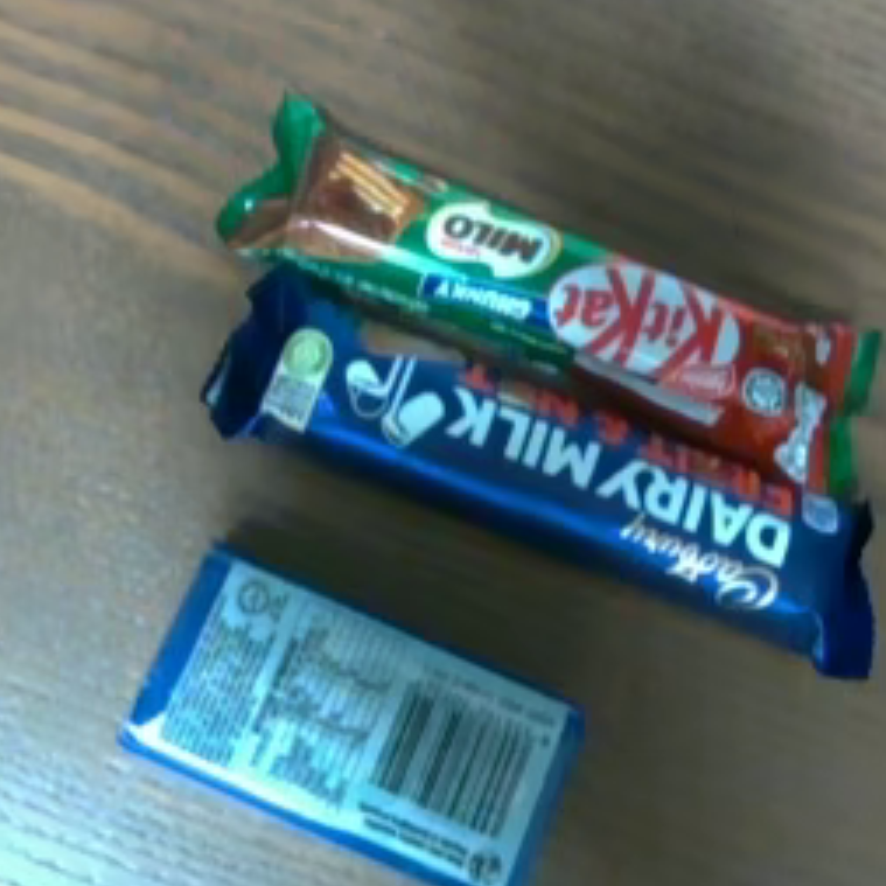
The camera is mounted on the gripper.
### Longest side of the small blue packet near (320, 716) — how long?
7.5 cm

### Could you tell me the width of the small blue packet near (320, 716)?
3.7 cm

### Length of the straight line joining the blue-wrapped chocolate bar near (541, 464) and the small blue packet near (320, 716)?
6.4 cm

